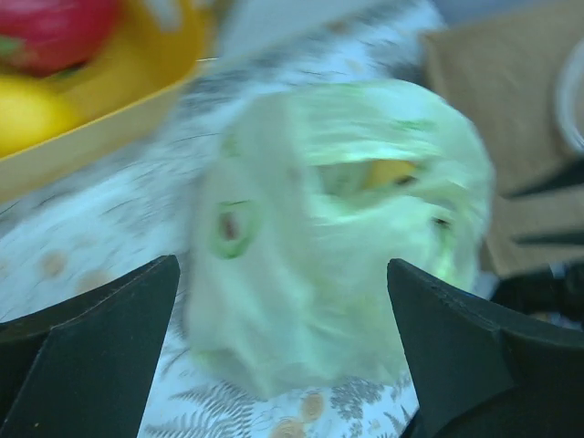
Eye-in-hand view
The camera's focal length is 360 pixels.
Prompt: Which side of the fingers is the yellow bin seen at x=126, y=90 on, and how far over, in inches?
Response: 6.0 inches left

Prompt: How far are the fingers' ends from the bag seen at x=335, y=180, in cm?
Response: 15.1 centimetres

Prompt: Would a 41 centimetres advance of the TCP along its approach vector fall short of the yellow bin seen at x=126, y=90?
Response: no

